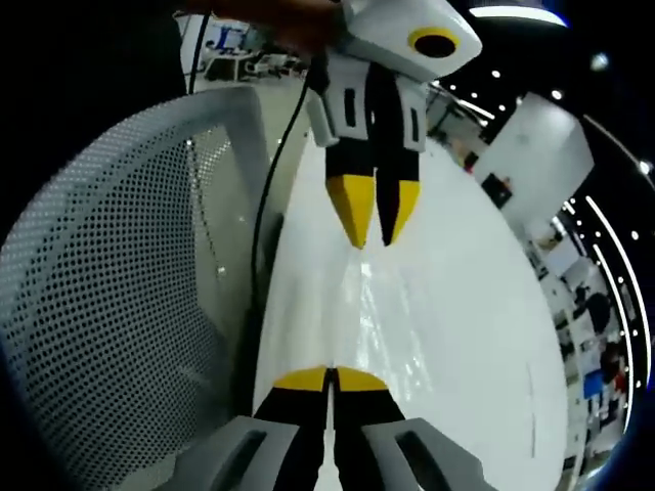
Relative to the camera, the point at <351, 271> sits at a depth of 25.9 cm.
Checking the point at <402, 376> against the point at <364, 383>, the one with less depth is the point at <364, 383>.
The camera sees the point at <481, 110> at a depth of 304.9 cm.
The depth at the point at <493, 133> is 189.1 cm.
The camera is separated from the point at <165, 244> by 12.2 cm.
Measured from the camera, the point at <446, 128> is 387.8 cm away.
